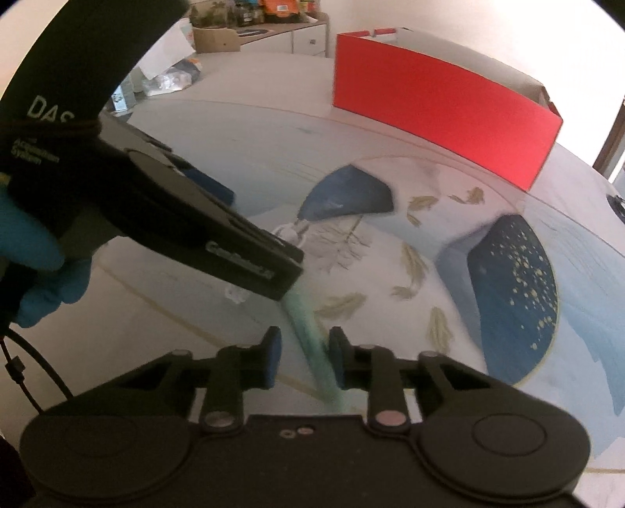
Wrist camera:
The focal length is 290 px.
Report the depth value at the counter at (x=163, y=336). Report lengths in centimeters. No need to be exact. 17 centimeters.
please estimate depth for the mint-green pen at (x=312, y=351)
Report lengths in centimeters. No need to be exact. 17 centimeters.
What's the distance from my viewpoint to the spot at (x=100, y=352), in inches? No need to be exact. 6 inches.
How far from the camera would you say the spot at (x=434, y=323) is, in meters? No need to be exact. 0.18 meters.
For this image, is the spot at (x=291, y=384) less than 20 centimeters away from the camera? Yes.
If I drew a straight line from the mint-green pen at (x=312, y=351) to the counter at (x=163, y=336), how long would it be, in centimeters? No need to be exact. 10 centimeters.
